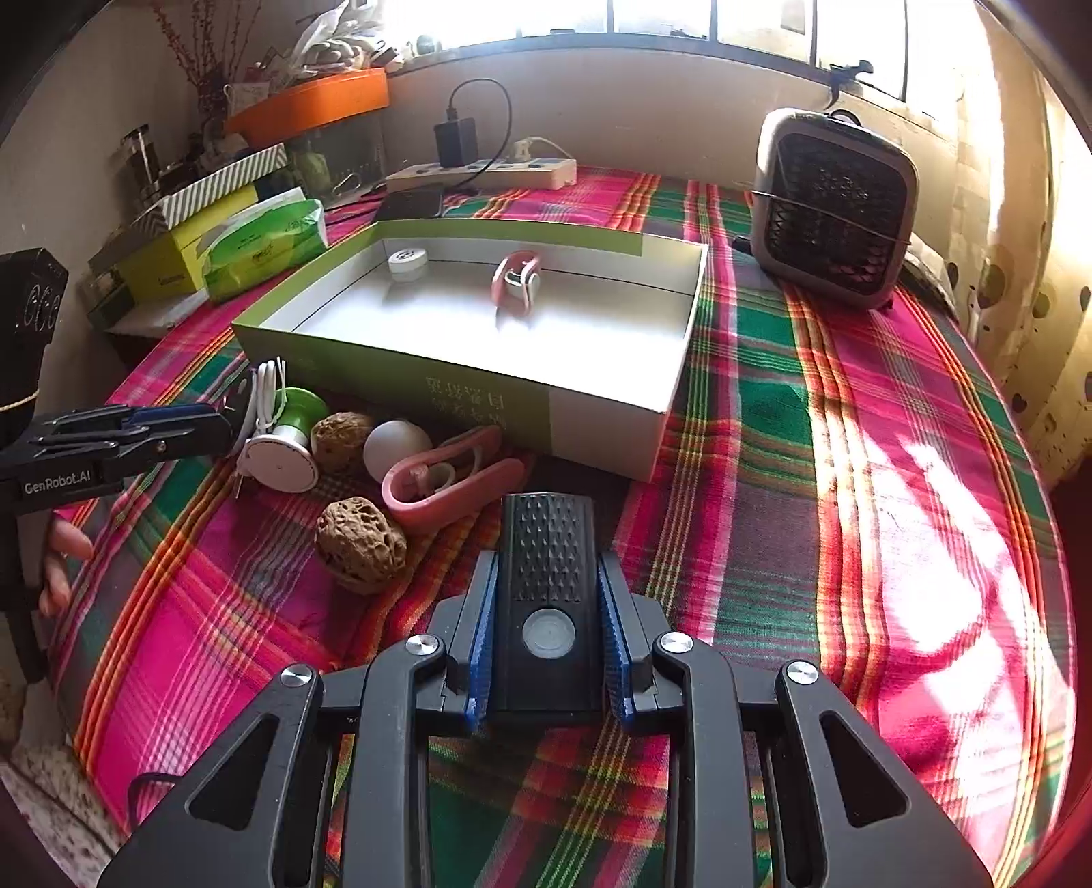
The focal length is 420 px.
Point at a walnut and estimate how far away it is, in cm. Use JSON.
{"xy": [362, 547], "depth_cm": 11.1}
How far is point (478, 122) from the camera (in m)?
0.494
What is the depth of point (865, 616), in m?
0.106
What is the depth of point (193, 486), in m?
0.161
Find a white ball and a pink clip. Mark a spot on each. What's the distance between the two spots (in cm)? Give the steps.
White ball: pixel (396, 439), depth ≈ 14.1 cm
Pink clip: pixel (430, 488), depth ≈ 13.8 cm
Gap in the image plane ≈ 2.2 cm
Depth gap = 14.1 - 13.8 = 0.3 cm
Distance = √(gap in the image plane² + depth gap²) = √(2.2² + 0.3²) = 2.2 cm
